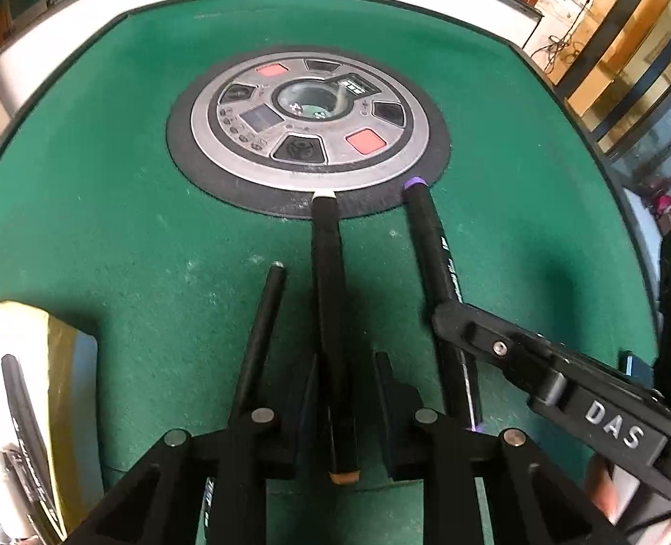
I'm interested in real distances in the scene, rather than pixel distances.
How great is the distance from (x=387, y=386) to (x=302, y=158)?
0.487 feet

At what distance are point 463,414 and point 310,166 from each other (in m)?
0.167

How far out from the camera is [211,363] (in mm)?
128

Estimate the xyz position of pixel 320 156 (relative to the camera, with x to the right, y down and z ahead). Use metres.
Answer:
(-0.010, -0.077, 0.185)

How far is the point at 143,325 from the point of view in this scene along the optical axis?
0.421ft

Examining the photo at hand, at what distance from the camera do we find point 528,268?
0.598 ft

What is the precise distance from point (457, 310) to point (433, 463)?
0.073m

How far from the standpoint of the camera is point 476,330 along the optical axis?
0.102 m

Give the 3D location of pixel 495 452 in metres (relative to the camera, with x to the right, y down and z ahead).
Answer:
(0.043, 0.049, 0.060)

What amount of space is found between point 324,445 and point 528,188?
0.851 feet

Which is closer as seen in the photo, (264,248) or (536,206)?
(264,248)

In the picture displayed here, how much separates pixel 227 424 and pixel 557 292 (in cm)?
23.7

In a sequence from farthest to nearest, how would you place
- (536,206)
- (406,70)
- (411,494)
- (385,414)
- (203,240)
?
(406,70)
(536,206)
(203,240)
(411,494)
(385,414)

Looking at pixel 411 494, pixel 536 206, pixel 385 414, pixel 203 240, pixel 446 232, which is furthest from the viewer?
pixel 536 206

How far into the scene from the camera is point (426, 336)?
15.0 centimetres

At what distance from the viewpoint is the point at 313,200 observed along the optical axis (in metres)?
0.167

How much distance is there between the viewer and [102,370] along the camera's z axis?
0.114m

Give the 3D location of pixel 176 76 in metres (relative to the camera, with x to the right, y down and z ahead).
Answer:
(-0.155, -0.191, 0.209)

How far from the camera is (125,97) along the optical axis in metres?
0.192

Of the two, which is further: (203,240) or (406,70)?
(406,70)

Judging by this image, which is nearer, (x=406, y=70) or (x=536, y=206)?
(x=536, y=206)

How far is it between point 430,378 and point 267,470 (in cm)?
10.5

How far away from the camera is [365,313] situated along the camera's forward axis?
0.491 feet
